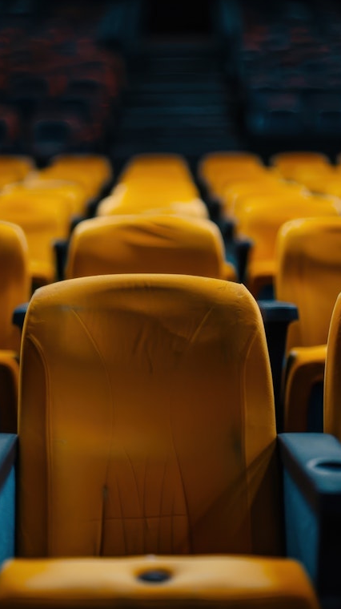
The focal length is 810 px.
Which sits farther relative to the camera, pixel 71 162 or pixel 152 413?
pixel 71 162

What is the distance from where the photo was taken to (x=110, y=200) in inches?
120

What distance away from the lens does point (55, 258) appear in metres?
2.55

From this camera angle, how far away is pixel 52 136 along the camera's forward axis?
21.5ft

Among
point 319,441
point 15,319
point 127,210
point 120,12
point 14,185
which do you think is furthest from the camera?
point 120,12

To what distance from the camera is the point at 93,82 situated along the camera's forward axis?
756 cm

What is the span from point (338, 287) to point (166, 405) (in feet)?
3.19

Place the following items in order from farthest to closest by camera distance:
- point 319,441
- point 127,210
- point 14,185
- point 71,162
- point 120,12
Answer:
point 120,12 > point 71,162 > point 14,185 > point 127,210 > point 319,441

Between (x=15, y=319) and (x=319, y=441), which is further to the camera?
(x=15, y=319)

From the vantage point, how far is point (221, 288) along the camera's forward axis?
116cm

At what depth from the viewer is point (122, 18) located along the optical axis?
10607 millimetres

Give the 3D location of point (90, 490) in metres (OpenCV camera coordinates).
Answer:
(-0.11, 0.25, 1.09)

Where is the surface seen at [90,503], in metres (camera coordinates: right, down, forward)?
(-0.11, 0.27, 1.08)

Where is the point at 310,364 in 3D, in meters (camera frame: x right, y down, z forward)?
(0.29, 0.12, 1.68)

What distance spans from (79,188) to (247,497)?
296 cm

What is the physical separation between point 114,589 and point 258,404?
0.37 m

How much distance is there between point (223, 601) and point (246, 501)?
28 centimetres

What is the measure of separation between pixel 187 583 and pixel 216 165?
14.4 ft

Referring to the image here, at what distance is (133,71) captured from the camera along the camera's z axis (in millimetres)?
9825

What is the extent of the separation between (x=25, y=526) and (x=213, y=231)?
1.20m

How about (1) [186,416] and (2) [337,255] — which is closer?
(1) [186,416]

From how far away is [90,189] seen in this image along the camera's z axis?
14.2ft

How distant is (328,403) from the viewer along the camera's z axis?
3.70 feet
